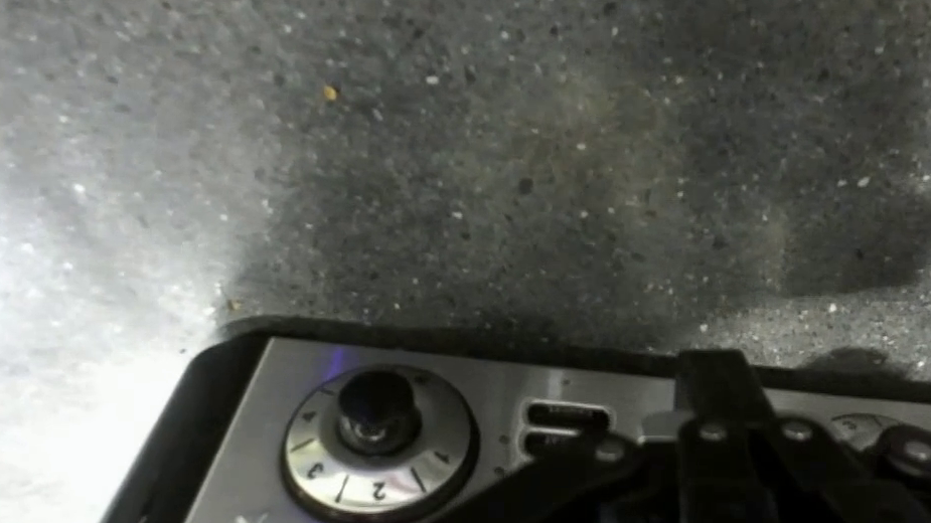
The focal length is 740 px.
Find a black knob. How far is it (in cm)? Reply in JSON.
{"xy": [376, 438], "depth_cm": 18.6}
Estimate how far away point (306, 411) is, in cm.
19.5
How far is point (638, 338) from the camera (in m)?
0.233
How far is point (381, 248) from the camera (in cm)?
21.0
